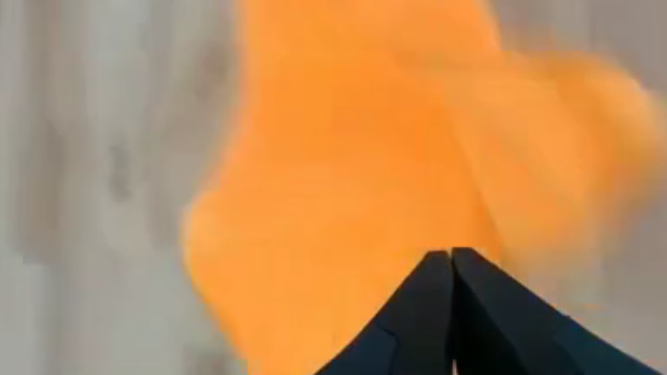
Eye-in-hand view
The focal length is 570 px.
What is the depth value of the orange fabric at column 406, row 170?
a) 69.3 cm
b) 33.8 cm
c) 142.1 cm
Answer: b
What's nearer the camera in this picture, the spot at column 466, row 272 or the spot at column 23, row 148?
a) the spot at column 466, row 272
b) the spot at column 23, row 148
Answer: a
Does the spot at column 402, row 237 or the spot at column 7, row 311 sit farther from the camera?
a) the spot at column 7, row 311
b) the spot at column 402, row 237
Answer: a
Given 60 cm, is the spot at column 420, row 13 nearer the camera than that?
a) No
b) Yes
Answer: b
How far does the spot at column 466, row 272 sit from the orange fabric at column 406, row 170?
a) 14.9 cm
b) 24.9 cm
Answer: b
